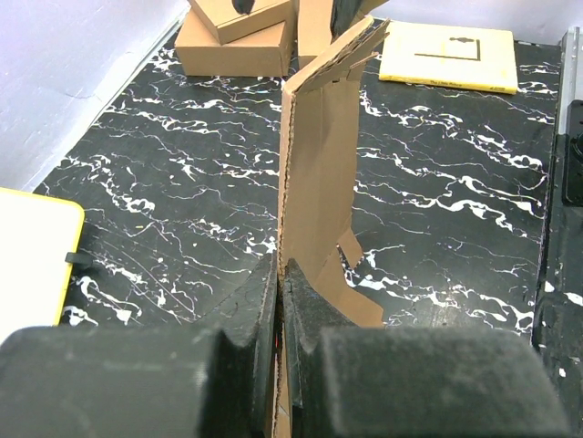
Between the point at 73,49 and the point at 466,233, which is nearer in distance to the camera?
the point at 466,233

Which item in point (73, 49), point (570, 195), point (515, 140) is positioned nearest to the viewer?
point (570, 195)

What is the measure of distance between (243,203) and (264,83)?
0.25 m

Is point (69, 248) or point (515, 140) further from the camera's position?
point (515, 140)

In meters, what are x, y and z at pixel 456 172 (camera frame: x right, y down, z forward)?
(0.244, -0.070, 0.505)

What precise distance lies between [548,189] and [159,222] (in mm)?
541

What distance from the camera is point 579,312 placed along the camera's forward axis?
0.40m

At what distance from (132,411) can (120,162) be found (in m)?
0.60

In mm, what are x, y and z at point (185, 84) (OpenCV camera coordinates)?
(-180, -247, 643)

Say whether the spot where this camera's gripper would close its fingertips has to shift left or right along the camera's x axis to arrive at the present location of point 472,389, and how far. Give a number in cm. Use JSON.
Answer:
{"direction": "right", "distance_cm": 1.8}

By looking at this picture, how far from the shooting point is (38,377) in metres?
0.03

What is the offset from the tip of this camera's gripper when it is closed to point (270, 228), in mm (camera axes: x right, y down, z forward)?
(-18, -9, 334)

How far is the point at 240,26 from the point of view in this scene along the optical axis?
0.58 metres

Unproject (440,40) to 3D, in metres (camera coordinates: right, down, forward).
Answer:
(0.276, -0.320, 0.627)

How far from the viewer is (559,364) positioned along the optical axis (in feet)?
1.24

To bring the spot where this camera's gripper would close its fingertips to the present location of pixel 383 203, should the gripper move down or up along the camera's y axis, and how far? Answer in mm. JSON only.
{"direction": "up", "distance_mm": 44}

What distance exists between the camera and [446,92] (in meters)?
0.58

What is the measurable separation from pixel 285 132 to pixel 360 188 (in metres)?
0.41

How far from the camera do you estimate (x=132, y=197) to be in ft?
1.73

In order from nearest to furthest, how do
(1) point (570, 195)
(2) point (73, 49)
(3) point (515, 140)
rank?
(1) point (570, 195) < (3) point (515, 140) < (2) point (73, 49)

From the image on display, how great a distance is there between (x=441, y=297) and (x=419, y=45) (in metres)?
0.45

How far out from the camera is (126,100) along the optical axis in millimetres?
634

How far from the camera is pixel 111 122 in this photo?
0.61m

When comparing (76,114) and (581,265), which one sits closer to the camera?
(581,265)

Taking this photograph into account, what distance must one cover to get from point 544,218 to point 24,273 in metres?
0.65

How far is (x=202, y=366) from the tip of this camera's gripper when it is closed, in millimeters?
117

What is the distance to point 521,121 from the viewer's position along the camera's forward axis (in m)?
0.54
